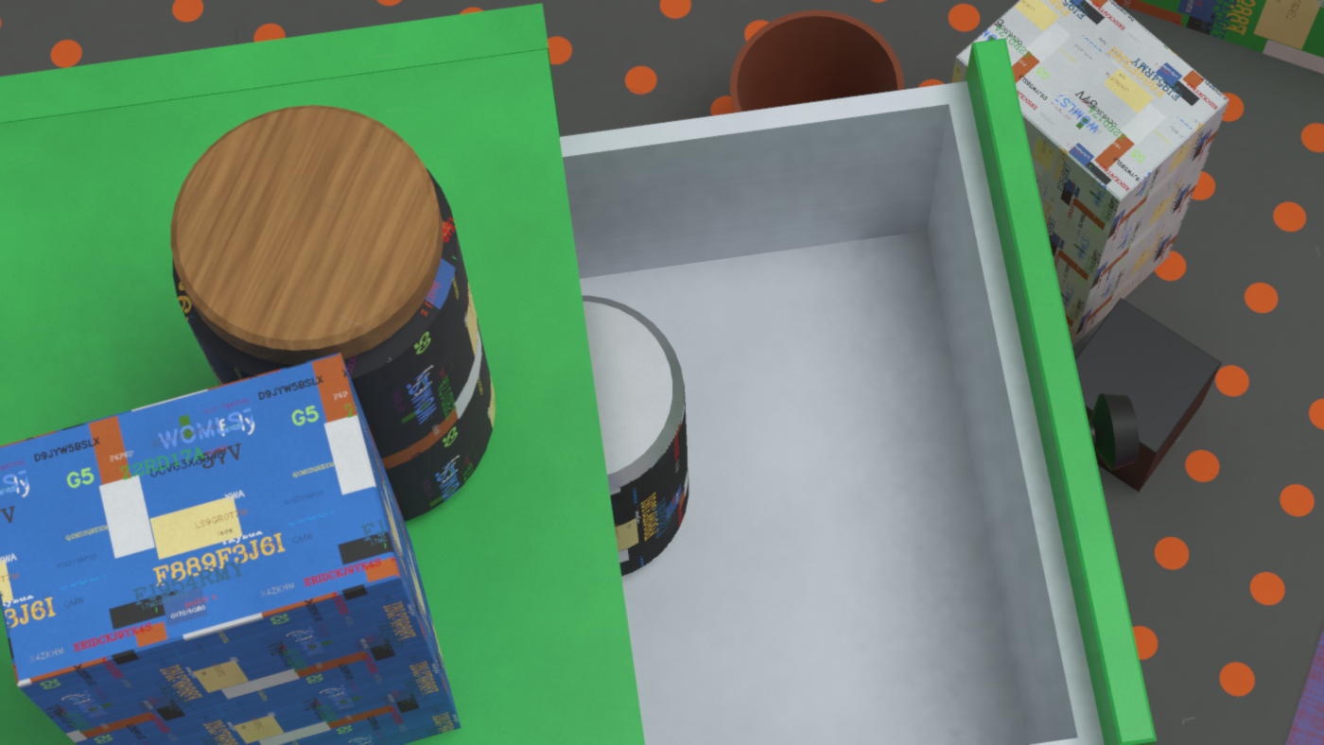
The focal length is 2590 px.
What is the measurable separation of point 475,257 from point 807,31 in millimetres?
362

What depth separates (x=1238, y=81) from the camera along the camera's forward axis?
1249 millimetres

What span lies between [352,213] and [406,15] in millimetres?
590

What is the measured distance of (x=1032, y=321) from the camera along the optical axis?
86.8 centimetres

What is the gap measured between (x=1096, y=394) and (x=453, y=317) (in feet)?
1.572

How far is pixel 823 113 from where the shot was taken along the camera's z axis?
927 millimetres

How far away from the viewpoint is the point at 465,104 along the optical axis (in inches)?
34.66

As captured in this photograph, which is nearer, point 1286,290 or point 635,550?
point 635,550

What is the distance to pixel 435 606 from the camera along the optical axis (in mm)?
816

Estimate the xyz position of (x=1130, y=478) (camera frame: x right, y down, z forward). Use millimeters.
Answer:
(211, 48, 1167)

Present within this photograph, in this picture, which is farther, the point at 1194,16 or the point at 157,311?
the point at 1194,16

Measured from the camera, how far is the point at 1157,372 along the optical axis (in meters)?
1.139

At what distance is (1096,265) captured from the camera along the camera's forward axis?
111.4 centimetres

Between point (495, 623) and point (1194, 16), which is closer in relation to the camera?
point (495, 623)

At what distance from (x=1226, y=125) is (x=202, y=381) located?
589 millimetres

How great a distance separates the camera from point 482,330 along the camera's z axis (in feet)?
2.788

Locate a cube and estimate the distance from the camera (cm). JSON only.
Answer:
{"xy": [1149, 380], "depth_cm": 113.8}

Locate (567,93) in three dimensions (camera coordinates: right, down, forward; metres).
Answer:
(-0.046, -0.135, 1.256)
